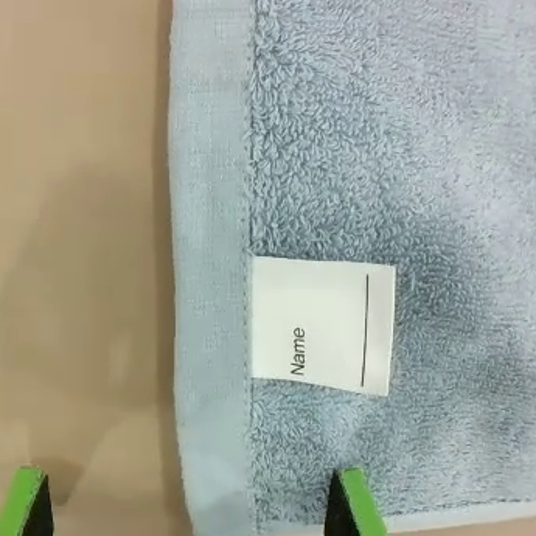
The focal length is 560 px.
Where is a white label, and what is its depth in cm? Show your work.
Pixel: (323, 327)
Edge pixels: (249, 321), (392, 330)
Size in the image = sqrt((392 - 249)^2 + (330 - 321)^2) = 143 px
Actual size ≈ 3.6 cm
Distance from the camera = focal length * actual size / size in the image = 560 * 3.6 / 143 = 14.1 cm
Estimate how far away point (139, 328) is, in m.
0.14
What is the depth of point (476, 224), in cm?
12.8
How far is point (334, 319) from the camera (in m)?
0.13
